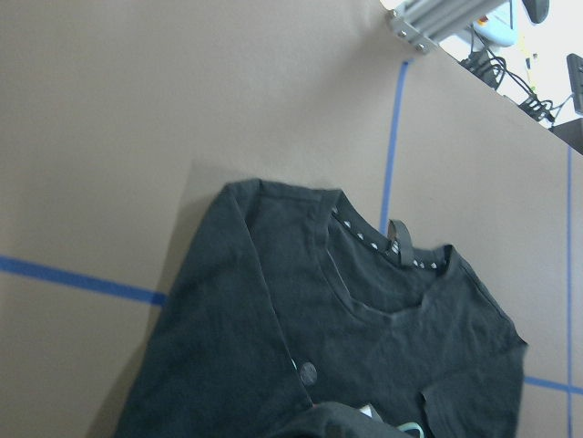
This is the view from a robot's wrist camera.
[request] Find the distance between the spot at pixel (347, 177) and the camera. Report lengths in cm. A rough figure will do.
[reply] ~46 cm
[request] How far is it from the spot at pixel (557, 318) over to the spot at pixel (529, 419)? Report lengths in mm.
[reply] ~158 mm
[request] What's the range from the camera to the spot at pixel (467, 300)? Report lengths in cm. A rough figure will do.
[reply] ~52 cm
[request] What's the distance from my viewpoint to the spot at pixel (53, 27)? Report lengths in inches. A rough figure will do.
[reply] ~13 in
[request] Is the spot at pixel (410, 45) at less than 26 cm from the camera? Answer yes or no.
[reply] no
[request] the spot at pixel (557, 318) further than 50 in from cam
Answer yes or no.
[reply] no
